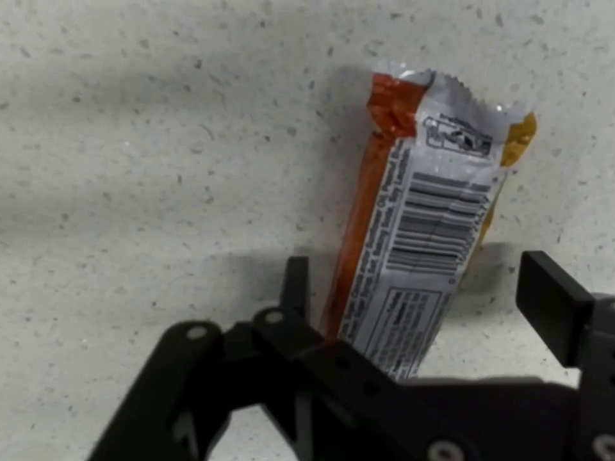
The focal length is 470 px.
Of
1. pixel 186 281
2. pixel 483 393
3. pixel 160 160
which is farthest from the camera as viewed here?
pixel 186 281

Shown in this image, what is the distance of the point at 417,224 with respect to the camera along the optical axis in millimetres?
135

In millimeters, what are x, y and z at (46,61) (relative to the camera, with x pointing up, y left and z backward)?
(50, 77, -142)

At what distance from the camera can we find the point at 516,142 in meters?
0.132

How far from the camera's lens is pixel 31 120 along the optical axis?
15.0 cm

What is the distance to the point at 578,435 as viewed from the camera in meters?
0.070

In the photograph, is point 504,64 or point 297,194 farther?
point 297,194

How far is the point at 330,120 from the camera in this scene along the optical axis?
0.147 metres

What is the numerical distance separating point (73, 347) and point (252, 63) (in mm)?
137

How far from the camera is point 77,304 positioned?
0.607 feet

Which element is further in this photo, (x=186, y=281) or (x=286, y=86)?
(x=186, y=281)

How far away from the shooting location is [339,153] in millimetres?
152

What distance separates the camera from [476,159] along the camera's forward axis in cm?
12.8

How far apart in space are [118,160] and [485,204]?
11.7 centimetres

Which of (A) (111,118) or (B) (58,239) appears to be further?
(B) (58,239)

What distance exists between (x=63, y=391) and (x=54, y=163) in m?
0.107

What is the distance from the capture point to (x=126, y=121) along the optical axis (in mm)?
149

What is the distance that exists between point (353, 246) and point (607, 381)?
7.7cm

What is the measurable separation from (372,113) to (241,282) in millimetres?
83

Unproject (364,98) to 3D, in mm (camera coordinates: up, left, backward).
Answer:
(41, -18, -143)

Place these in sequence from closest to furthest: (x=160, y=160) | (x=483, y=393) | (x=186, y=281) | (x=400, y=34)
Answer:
(x=483, y=393) < (x=400, y=34) < (x=160, y=160) < (x=186, y=281)

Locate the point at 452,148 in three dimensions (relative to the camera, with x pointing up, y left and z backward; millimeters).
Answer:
(23, -40, -127)

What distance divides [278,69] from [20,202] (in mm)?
100
